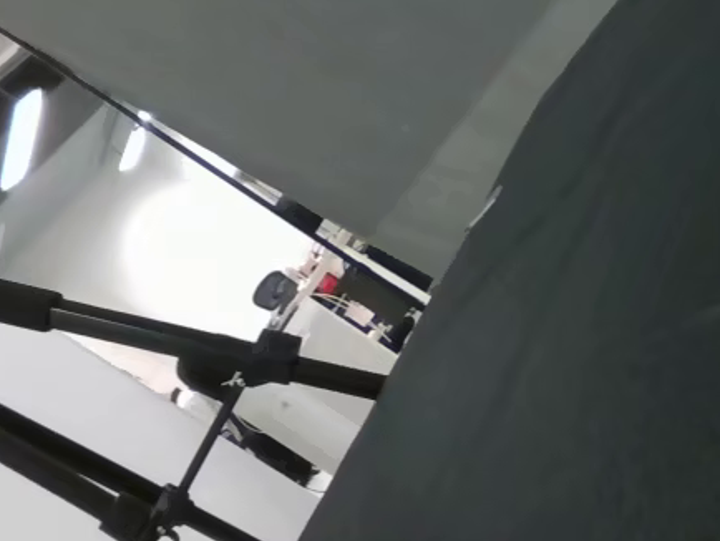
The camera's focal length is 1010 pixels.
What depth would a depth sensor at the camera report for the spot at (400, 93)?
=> 6.9 feet.
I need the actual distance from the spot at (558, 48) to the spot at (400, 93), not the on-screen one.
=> 1.2 feet.
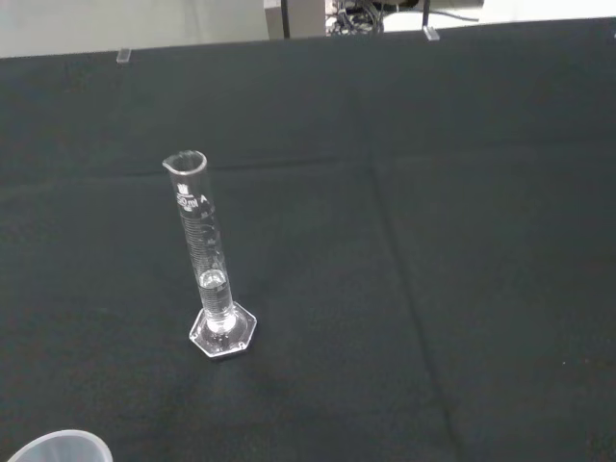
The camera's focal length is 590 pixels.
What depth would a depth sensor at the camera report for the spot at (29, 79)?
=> 2.9 feet.
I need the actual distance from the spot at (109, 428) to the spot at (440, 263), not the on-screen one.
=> 1.1 feet.
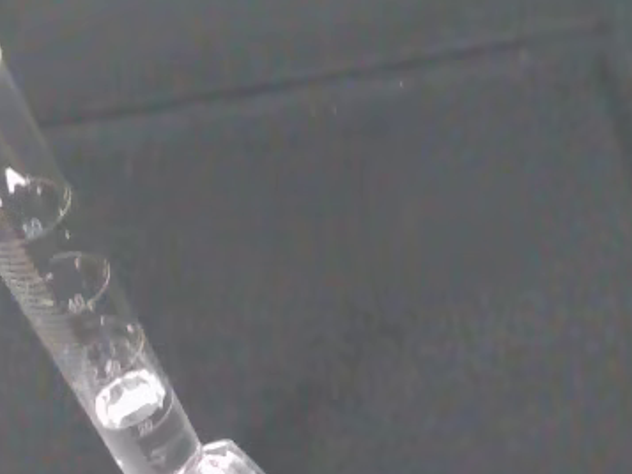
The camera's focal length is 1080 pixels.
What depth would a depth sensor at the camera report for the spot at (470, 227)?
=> 1.5 feet.
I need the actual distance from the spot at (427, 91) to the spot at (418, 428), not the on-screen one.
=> 0.7 feet.
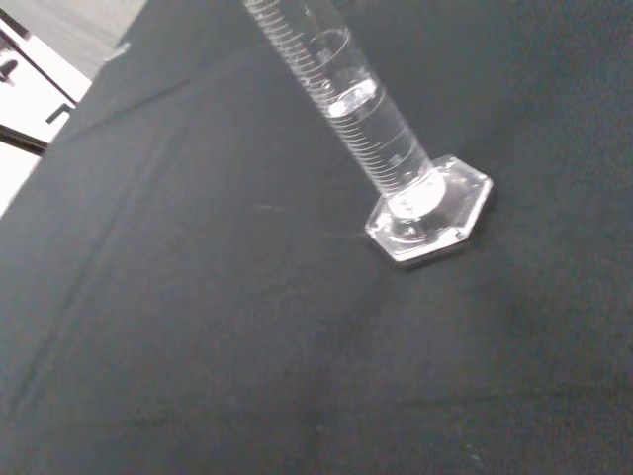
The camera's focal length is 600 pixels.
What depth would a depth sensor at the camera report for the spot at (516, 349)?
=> 0.7 feet.
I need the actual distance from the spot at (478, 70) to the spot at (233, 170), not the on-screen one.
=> 0.6 feet.
